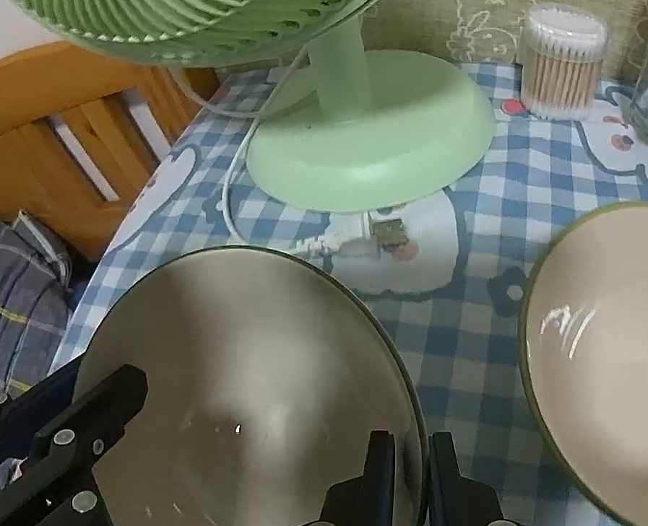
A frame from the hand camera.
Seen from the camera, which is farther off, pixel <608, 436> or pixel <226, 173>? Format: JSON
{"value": "pixel <226, 173>"}
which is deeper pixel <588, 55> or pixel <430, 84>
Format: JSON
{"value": "pixel <430, 84>"}
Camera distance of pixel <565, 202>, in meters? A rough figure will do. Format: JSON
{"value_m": 0.23}
